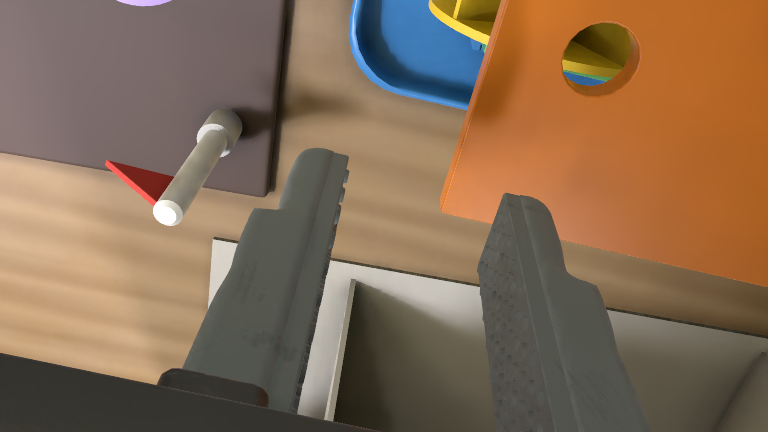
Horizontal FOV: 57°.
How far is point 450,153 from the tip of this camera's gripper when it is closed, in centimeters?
22.6

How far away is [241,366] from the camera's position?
3.38 inches

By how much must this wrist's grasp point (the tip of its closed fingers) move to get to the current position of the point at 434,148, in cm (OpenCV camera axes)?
(2.0, -3.5, 22.0)

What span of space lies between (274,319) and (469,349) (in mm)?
354

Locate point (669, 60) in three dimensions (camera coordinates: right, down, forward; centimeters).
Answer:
(6.5, -3.6, 16.0)

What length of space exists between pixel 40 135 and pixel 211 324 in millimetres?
327

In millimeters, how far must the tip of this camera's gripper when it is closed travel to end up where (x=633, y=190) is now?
61

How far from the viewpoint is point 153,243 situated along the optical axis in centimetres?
41.2

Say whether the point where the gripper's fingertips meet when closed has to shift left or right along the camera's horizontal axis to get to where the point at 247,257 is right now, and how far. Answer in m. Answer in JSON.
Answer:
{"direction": "left", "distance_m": 0.028}

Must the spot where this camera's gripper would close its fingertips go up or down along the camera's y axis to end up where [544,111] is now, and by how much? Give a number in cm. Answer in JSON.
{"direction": "up", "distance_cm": 2.4}

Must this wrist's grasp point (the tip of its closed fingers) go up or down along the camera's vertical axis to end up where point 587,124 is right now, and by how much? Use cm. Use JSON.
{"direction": "up", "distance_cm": 2.1}

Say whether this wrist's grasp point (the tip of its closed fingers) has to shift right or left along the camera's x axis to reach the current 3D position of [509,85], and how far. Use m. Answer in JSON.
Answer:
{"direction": "right", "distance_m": 0.023}

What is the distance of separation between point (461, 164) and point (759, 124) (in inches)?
2.79

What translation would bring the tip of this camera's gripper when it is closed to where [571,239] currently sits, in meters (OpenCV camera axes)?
(0.042, 0.007, 0.032)

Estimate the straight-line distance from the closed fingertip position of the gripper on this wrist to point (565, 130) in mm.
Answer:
46

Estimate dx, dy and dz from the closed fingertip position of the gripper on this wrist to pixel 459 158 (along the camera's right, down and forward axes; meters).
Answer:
(0.012, -0.014, 0.023)

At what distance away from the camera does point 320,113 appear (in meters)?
0.366

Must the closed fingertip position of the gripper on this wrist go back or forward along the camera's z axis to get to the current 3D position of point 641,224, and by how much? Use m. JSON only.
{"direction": "forward", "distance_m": 0.029}

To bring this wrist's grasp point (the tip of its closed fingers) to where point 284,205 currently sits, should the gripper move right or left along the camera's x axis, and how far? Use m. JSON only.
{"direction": "left", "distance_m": 0.025}

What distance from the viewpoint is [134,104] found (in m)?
0.361
